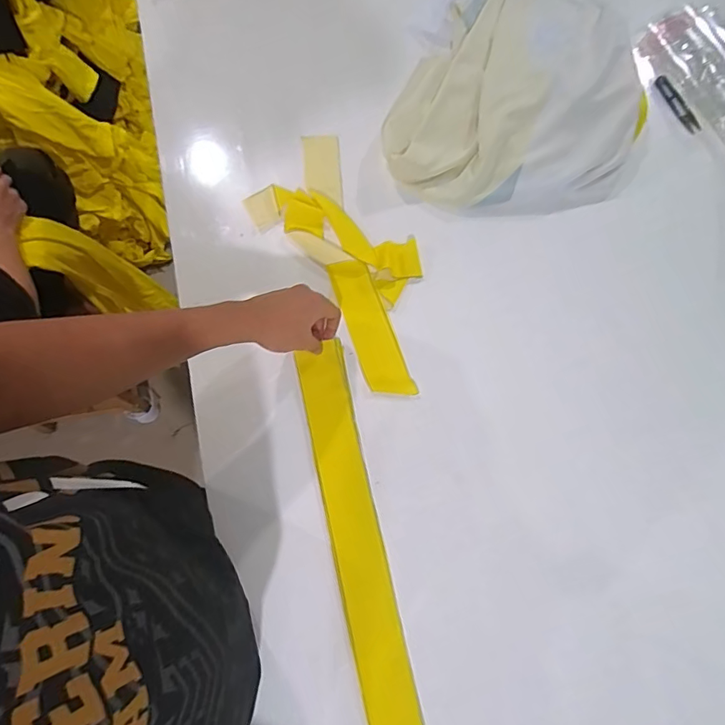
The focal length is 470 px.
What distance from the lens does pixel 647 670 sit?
54.2 cm

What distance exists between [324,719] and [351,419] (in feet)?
1.124

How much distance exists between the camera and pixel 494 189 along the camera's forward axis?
2.355ft

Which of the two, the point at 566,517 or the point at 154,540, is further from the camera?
the point at 566,517

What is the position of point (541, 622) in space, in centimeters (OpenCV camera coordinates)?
(22.1, 32.1, 57.8)

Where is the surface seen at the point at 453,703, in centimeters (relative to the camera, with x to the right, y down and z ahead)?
(10.9, 41.1, 56.6)

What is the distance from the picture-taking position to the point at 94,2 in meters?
1.450

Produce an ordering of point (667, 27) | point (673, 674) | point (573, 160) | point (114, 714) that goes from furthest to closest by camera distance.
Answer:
point (667, 27), point (573, 160), point (673, 674), point (114, 714)

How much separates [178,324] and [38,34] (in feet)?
4.441

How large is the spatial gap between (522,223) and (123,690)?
0.708 meters

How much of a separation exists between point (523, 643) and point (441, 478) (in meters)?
0.217

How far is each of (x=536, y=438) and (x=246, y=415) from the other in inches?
15.58

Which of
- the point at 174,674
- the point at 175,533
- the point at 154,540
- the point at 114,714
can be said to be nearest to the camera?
the point at 114,714

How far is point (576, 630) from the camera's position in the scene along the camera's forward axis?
0.569m

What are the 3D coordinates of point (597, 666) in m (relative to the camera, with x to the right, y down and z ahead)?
(0.278, 0.359, 0.555)

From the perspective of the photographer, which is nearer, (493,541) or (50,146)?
(493,541)

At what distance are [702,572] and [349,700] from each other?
17.49 inches

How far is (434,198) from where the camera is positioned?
729 millimetres

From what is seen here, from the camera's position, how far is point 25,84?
3.941ft

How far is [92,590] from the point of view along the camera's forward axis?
0.279 m

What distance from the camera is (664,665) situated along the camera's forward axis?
1.768ft

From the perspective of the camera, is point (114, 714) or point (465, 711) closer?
point (114, 714)

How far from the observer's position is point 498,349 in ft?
2.192
